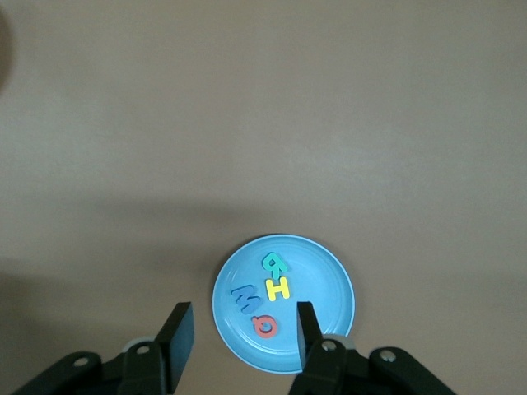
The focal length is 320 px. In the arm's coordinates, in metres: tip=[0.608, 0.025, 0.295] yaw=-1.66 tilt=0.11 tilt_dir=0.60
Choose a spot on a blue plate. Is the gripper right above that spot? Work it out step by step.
Blue plate: pixel (278, 271)
Going straight down, the gripper lands at: (270, 236)
Error right in the image ≈ 0.011 m
Error up in the image ≈ -0.052 m
Image right, in the arm's axes = (cos(yaw), sin(yaw)) = (cos(-1.66), sin(-1.66)) = (-0.089, -0.996)
Image up, in the arm's axes = (-sin(yaw), cos(yaw)) = (0.996, -0.089)
Move = error right × image right + error up × image up = 0.011 × (-0.089, -0.996) + (-0.052) × (0.996, -0.089) = (-0.053, -0.006) m
New position = tip + move = (0.608, 0.025) + (-0.053, -0.006) = (0.555, 0.019) m
Length of the move = √((-0.053)² + (-0.006)²) = 0.053 m
Lined up (within 0.02 m)? 0.053 ≥ 0.02, so no
